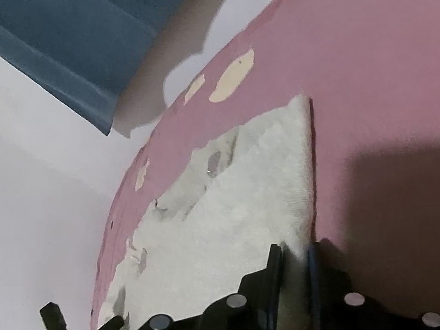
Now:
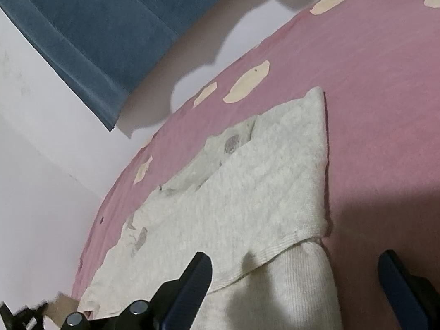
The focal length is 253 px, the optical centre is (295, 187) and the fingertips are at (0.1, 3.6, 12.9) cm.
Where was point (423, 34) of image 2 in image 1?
[436, 11]
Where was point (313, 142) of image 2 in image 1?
[295, 185]
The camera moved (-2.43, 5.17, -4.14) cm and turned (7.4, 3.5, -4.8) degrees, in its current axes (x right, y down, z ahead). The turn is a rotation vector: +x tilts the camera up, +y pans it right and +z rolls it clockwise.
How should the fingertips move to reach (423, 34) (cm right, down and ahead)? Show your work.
In image 1: (436, 11)
Lens distortion: too large to triangulate
Estimated depth ≈ 19.8 cm
Right of the camera ≈ 13.0 cm
Down from the camera ≈ -15.5 cm
Offset = (right, down, depth) - fingertips = (13.0, -15.5, 19.8) - (0.1, 3.6, 12.9) = (12.9, -19.1, 6.9) cm
Would closing now pinch that exact spot? no
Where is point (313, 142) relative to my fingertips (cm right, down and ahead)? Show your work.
In image 1: (295, 185)
Lens distortion: small
Without the rotation = (295, 185) rotated by (-7.4, -3.5, 4.8) degrees = (278, 217)
Parallax in y = 217 - 142 = 75 px
Pixels from centre = 217 - 187 = 30 px
Depth = (focal length × move down - pixels from centre × move ahead) / parallax = (253 × 5.17 - 30 × (-4.14)) / 75 = (1308.01 - (-124.2)) / 75 = 1432.21 / 75 = 19.1 cm
Right of the camera = (x - centre x) × depth / focal length = (313 - 295) × 19.1 / 253 = 1.4 cm
Down from the camera = (y - centre y) × depth / focal length = (142 - 187) × 19.1 / 253 = -3.4 cm
Offset = (right, down, depth) - fingertips = (1.4, -3.4, 19.1) - (0.1, 3.6, 12.9) = (1.3, -7.0, 6.2) cm
Would closing now pinch that exact spot? no
